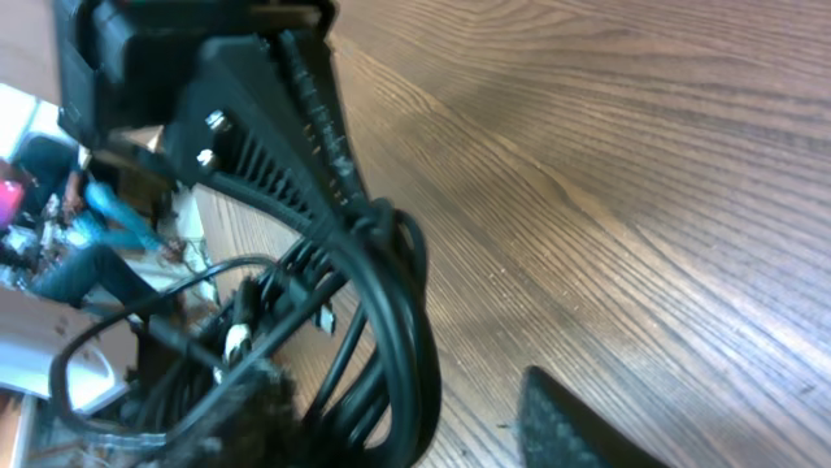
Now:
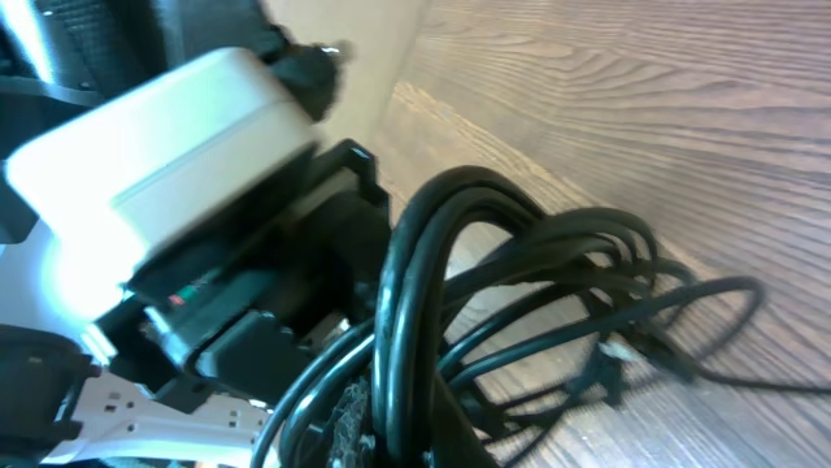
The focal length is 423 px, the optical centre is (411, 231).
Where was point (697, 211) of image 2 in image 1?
[584, 144]
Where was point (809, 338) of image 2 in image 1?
[664, 253]
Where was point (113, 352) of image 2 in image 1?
moved
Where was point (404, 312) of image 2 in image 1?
moved
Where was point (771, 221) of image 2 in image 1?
[645, 153]
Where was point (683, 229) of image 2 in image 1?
[570, 161]
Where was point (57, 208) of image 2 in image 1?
moved
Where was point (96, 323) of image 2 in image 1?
moved
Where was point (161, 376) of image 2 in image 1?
moved
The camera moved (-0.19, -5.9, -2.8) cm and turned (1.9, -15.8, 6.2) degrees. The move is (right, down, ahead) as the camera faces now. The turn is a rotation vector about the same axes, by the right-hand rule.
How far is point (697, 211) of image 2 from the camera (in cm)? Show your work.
Same point in image 1: (584, 144)
Lens distortion: small
Corrected for the turn = (584, 144) rotated by (-1.9, 15.8, -6.2) degrees = (727, 117)
Shift in y = 117 - 211 = -94 px
Pixels from centre = 117 - 231 = -114 px
Depth = (focal length * move down - pixels from centre * move ahead) / shift = (423 * (-5.9) - (-114) * (-2.8)) / (-94) = (-2495.7 - 319.2) / (-94) = -2814.9 / (-94) = 29.9 cm
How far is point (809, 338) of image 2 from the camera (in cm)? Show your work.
Same point in image 1: (664, 253)
Lens distortion: small
Corrected for the turn = (664, 253) rotated by (-1.9, 15.8, -6.2) degrees = (862, 233)
Shift in y = 233 - 338 = -105 px
Pixels from centre = 233 - 231 = 2 px
Depth = (focal length * move down - pixels from centre * move ahead) / shift = (423 * (-5.9) - 2 * (-2.8)) / (-105) = (-2495.7 - (-5.6)) / (-105) = -2490.1 / (-105) = 23.7 cm
